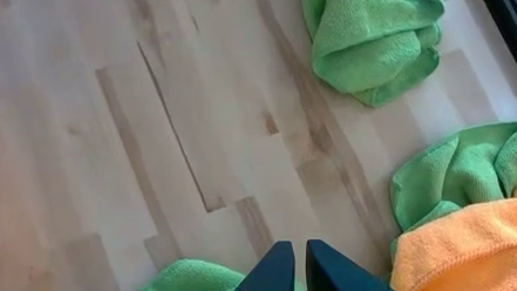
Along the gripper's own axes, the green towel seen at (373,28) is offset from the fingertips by 0.079 m to the right, 0.077 m up and 0.269 m forward.
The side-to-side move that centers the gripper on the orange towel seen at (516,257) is 0.169 m to the right.
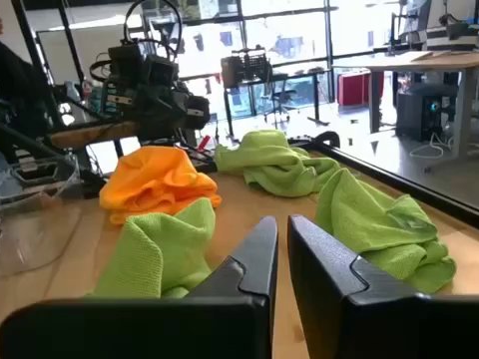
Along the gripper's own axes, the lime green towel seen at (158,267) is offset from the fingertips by 0.086 m to the left, 0.094 m down and 0.109 m forward.
